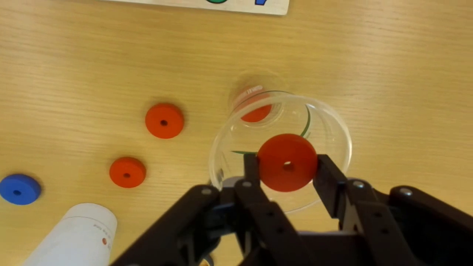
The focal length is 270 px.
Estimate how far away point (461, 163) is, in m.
0.335
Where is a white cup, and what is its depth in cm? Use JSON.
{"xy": [79, 236], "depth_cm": 27.6}
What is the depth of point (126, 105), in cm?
26.5
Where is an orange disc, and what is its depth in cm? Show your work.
Location: (284, 157)
Edge pixels: (285, 133), (291, 191)
Size in pixels = sqrt((291 - 285)**2 + (191 - 133)**2) = 58 px
Actual size ~ 3.6 cm
Depth = focal length * actual size / size in pixels = 270 * 3.6 / 58 = 16.8 cm
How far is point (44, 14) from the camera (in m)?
0.222
